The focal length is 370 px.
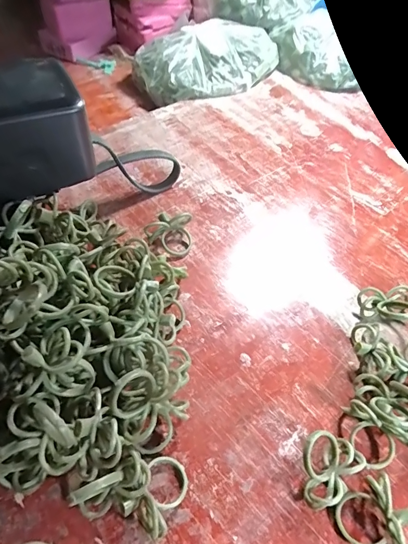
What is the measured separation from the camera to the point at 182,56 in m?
0.37

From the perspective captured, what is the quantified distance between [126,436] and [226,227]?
163 millimetres

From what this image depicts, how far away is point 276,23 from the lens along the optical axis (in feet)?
1.33

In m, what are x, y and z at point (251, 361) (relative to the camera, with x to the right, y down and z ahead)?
(0.028, 0.053, 0.216)

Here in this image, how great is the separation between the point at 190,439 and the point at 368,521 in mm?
92

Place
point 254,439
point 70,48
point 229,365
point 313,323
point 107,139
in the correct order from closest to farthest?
point 254,439, point 229,365, point 313,323, point 107,139, point 70,48

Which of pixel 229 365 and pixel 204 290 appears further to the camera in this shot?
pixel 204 290

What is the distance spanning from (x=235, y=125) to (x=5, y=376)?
29.2 cm

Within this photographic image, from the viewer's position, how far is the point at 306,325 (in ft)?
0.76

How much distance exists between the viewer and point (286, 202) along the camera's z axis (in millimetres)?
298

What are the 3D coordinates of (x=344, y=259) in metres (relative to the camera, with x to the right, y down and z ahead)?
(0.103, -0.009, 0.268)

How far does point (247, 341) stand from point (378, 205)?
0.567 feet

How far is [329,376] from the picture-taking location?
0.705 ft

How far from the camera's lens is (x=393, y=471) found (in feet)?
0.62

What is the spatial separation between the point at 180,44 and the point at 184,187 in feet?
0.60

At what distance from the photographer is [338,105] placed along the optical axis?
390 millimetres

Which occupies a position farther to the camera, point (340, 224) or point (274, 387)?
point (340, 224)

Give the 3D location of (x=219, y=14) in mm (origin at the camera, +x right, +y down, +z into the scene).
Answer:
(18, -290, 412)

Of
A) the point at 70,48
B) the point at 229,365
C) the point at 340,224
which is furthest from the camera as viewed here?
the point at 70,48

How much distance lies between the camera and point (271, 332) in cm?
22.8

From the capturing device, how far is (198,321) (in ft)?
0.75

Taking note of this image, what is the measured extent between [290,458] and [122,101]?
376 millimetres

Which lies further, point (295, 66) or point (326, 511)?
point (295, 66)
